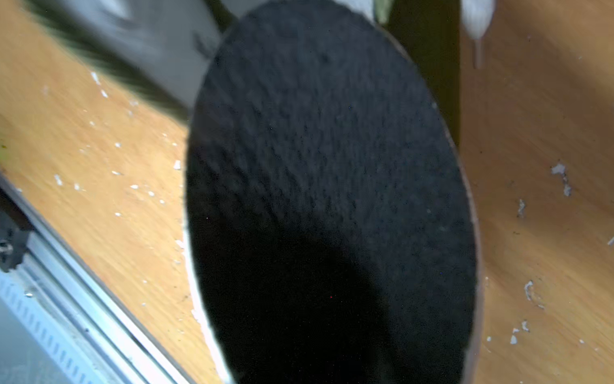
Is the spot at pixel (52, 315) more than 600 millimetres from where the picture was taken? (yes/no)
no

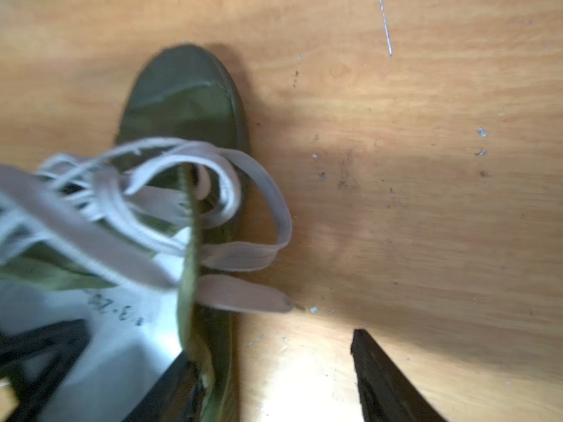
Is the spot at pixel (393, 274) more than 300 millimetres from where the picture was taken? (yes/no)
no

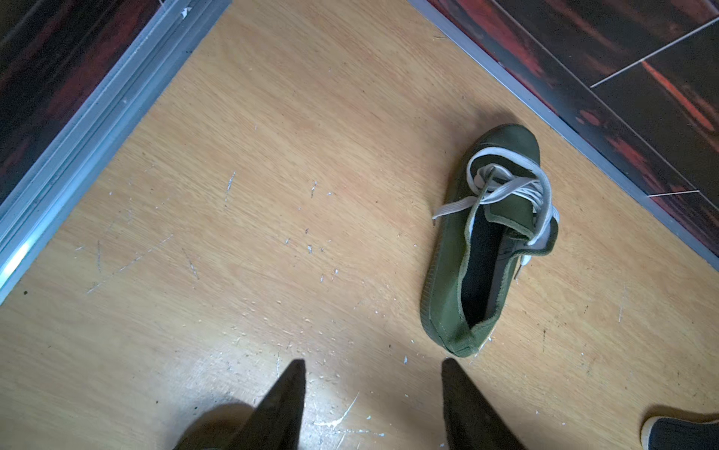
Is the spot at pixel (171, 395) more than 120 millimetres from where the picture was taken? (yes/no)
yes

